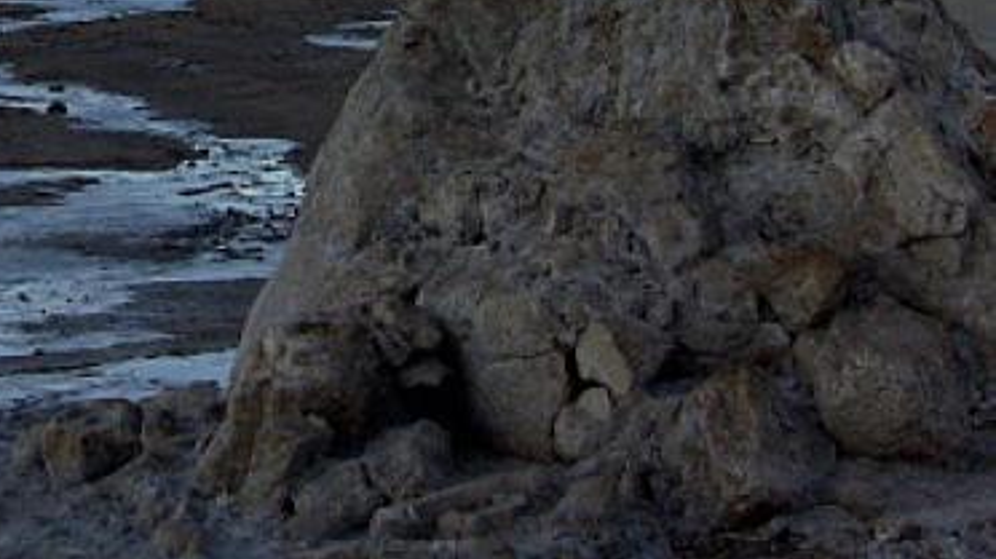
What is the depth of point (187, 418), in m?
11.293
